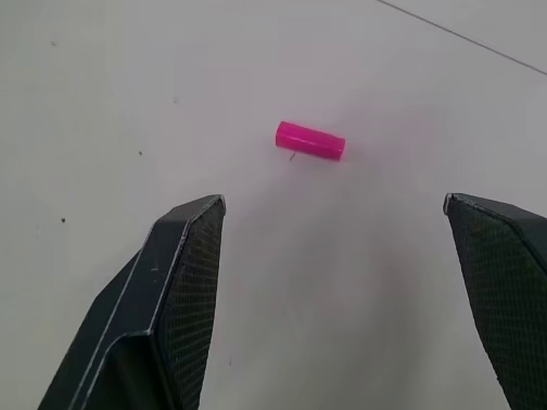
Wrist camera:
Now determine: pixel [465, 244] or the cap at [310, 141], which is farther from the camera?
cap at [310, 141]
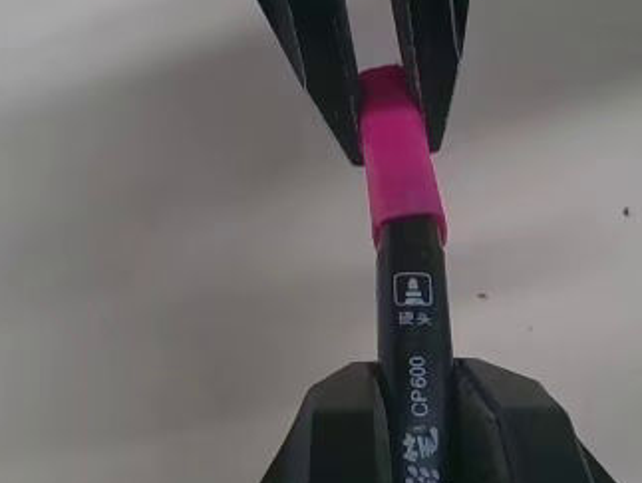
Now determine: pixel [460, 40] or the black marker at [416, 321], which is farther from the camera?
pixel [460, 40]
